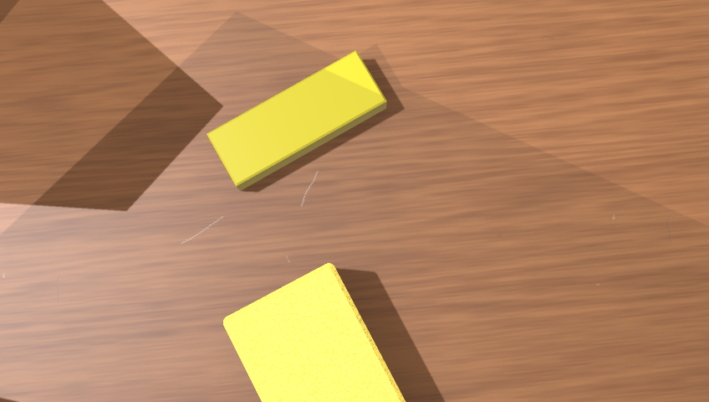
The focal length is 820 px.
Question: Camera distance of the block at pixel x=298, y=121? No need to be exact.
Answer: Roughly 40 cm.

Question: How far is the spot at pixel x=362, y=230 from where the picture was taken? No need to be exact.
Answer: Looks like 40 cm.

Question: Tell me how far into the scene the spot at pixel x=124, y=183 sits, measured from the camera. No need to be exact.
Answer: It's about 41 cm away.

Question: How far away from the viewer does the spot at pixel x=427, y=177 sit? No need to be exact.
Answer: Around 41 cm.

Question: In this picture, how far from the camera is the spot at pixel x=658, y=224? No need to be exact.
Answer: 40 cm from the camera.

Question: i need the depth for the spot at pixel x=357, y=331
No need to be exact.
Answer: It's 36 cm away.

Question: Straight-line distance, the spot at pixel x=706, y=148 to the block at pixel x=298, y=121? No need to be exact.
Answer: Close to 21 cm.

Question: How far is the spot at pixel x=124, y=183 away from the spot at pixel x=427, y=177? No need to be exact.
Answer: Estimated: 15 cm.

